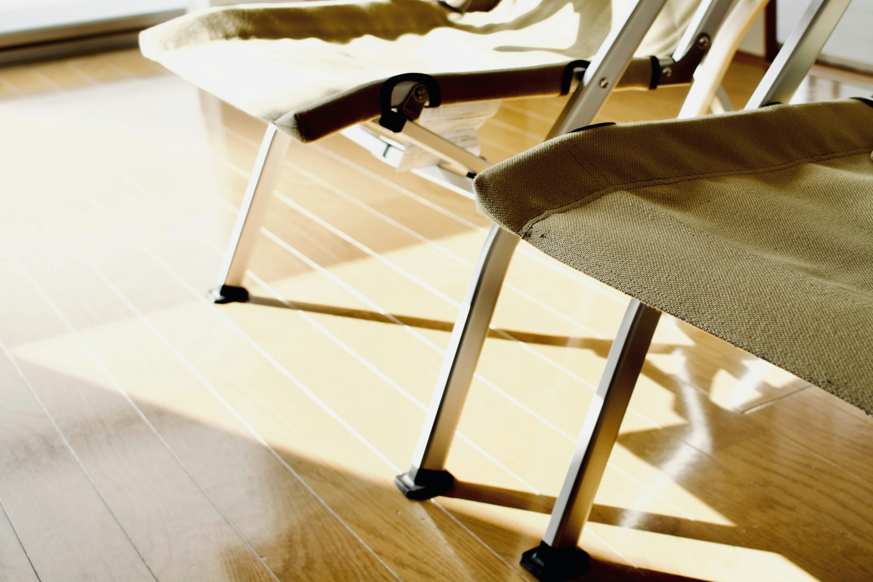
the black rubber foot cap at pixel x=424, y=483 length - 2 inches
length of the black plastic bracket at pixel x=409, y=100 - 2 inches
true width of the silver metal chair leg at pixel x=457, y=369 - 1 inch
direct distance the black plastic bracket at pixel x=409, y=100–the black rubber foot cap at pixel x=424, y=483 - 13 inches
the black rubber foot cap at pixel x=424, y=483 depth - 41 inches
